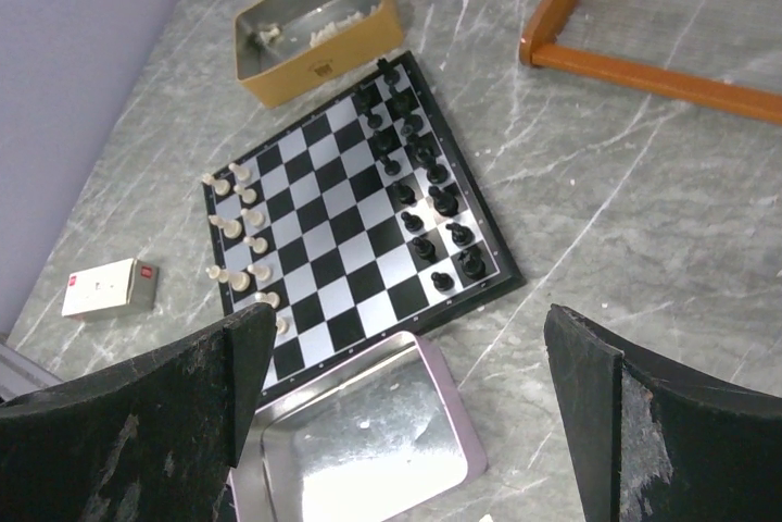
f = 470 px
Sideways, where's the board at <352, 285> compared to the fingertips in centimetres?
Just about 6.2 cm to the left.
Is the board at <352, 285> still farther away than 43 cm along the line the tool tip is pointing?
No
